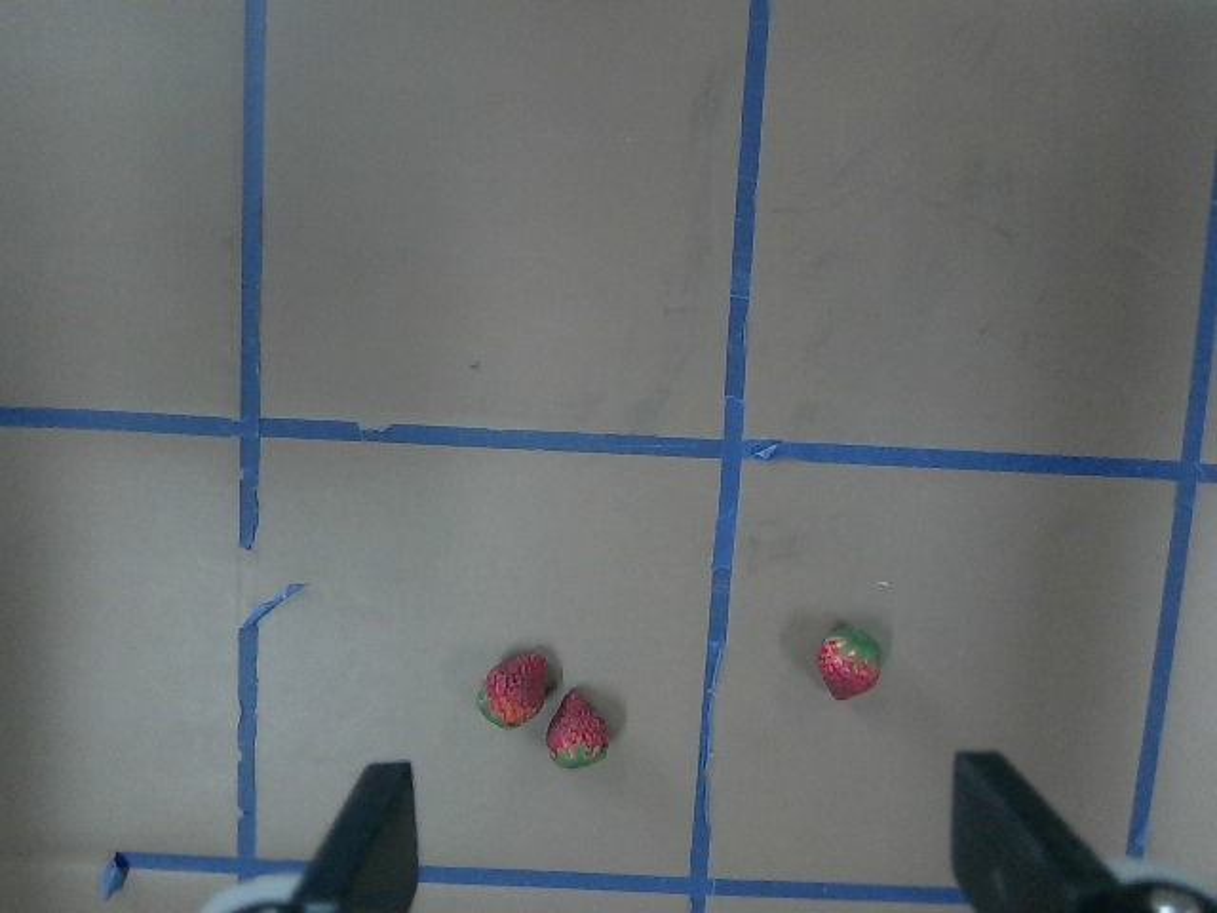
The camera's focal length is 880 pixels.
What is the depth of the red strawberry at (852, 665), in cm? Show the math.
Real span ≈ 3.3 cm
Opposite edges: (835, 630), (865, 691)
Apparent span = √((865 − 835)² + (691 − 630)²) = 68 px
Depth = focal length × real span ÷ apparent span = 880 × 3.3 ÷ 68 = 42.7 cm
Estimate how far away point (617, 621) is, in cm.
46.1
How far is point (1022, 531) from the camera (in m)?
0.46
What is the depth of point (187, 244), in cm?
43.6
